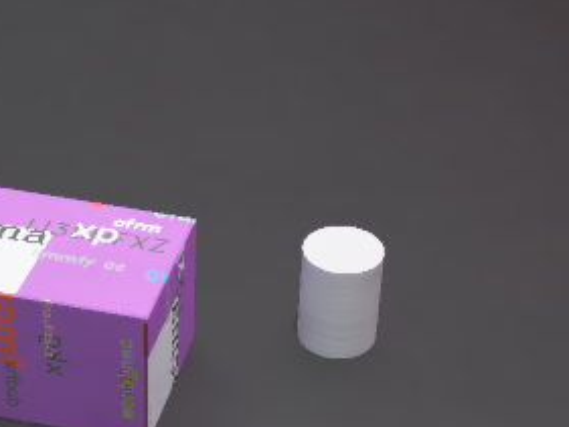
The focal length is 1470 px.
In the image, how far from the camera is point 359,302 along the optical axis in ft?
2.147

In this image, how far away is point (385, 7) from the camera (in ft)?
3.194

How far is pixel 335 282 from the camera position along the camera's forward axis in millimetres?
646

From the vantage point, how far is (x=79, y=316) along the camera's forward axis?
589 mm
